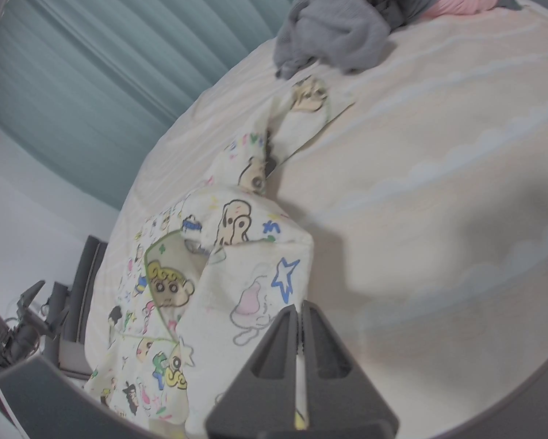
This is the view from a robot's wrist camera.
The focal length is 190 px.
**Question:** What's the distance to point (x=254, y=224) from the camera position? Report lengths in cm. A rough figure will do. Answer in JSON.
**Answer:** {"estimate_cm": 12}

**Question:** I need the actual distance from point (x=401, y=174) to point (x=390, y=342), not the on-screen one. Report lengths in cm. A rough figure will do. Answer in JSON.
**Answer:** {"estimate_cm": 10}

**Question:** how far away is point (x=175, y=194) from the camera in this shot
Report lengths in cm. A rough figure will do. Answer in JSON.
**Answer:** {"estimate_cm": 37}

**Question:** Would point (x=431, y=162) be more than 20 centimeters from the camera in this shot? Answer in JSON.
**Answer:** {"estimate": false}

